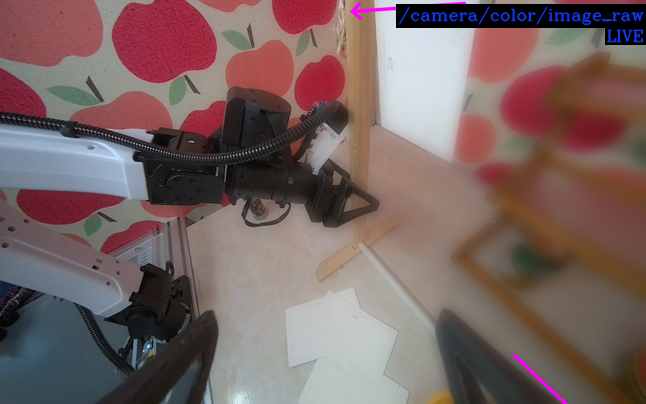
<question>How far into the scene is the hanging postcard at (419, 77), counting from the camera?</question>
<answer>19.7 cm</answer>
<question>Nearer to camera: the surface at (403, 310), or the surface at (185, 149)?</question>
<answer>The surface at (185, 149)</answer>
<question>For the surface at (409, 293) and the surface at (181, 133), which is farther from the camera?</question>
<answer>The surface at (409, 293)</answer>
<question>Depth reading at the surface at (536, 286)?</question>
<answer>36.9 cm</answer>
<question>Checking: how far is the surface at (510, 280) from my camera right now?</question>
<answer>38.4 cm</answer>
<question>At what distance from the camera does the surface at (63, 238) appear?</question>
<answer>29.7 cm</answer>
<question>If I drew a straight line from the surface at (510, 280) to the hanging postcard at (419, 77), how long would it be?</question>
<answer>37.9 cm</answer>
